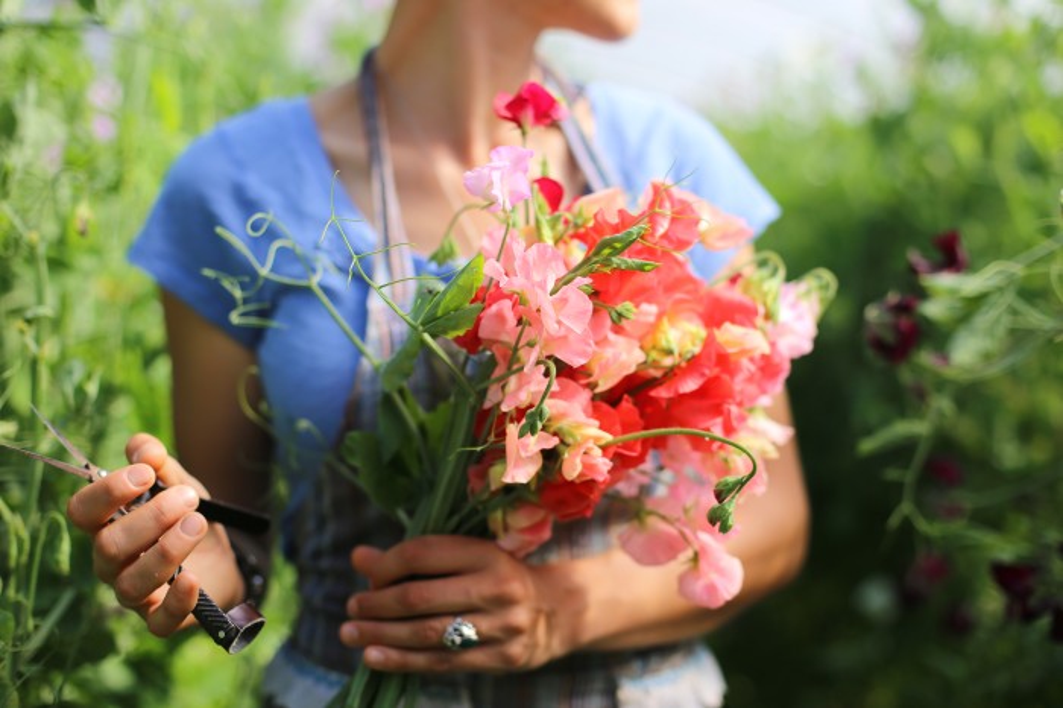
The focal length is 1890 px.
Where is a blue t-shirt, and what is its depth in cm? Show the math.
Pixel: (307, 199)
Opposite edges: (161, 286), (731, 149)
Size in pixels = √((731 − 161)² + (286 − 149)²) = 586 px
Real size ≈ 40.0 cm
Depth = focal length × real size / size in pixels = 1890 × 40.0 / 586 = 129.0 cm
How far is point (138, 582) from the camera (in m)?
1.050
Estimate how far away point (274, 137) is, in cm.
130.8
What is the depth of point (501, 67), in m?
1.327
